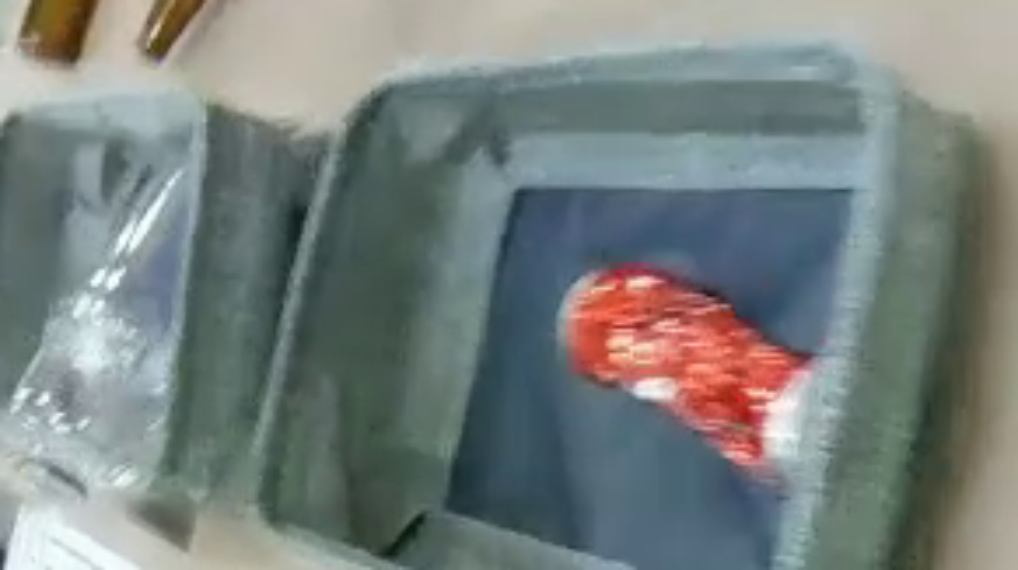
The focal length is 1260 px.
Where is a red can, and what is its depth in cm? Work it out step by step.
Position in the image: (652, 337)
Opposite edges: (664, 405), (723, 302)
Apparent size = sqrt((723 - 664)^2 + (405 - 302)^2) = 119 px
Physical size ≈ 4.4 cm
Depth = focal length * physical size / apparent size = 1260 * 4.4 / 119 = 46.6 cm
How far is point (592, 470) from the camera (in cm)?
53.5
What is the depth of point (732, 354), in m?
0.45
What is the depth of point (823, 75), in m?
0.42
